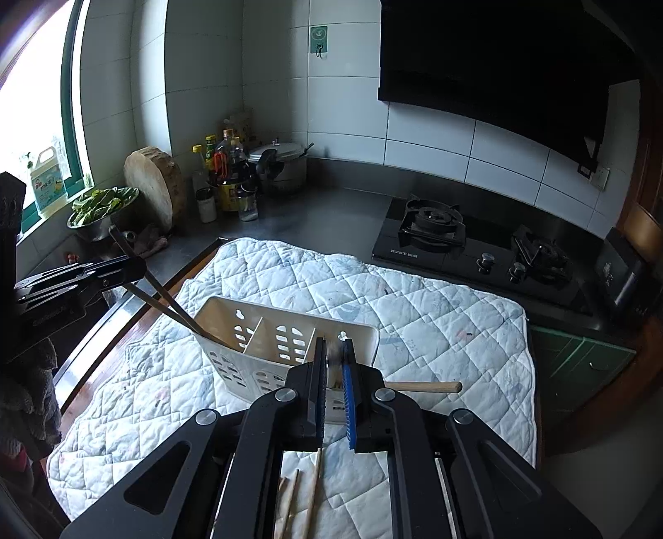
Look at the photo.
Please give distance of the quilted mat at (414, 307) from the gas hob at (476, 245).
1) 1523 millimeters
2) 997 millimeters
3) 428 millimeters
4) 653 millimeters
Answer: 3)
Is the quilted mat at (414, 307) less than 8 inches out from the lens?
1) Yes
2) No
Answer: 2)
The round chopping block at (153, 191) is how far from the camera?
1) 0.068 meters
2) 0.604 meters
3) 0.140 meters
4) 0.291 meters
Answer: 2)
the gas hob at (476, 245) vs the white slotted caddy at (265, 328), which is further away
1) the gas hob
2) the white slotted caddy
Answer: 1)
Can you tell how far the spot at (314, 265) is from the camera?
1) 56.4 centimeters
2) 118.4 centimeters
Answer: 1)
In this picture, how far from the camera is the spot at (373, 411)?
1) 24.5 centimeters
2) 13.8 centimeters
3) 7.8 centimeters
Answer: 3)
